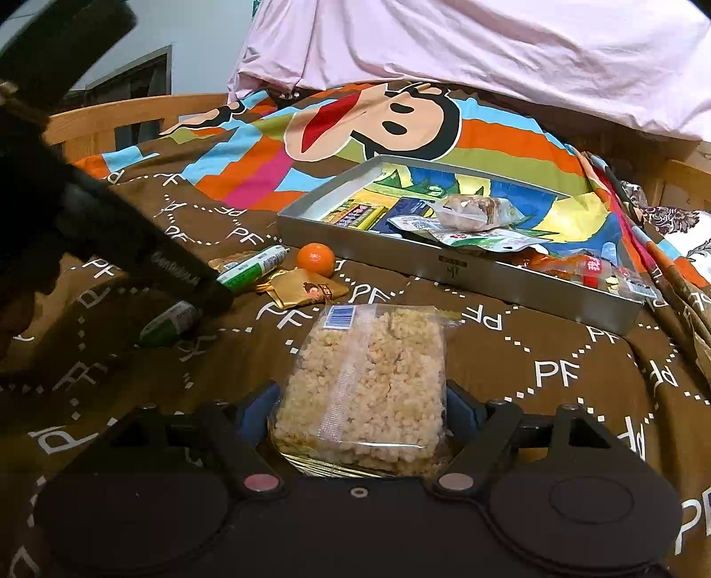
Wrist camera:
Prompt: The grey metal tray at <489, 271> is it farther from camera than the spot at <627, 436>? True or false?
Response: true

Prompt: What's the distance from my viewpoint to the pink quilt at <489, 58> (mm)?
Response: approx. 538 mm

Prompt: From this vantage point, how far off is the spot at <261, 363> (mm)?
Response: approx. 176 mm

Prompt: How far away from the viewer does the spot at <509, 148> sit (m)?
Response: approx. 0.486 m

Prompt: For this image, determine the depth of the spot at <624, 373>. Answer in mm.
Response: approx. 166 mm

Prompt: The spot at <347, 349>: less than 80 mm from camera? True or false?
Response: false

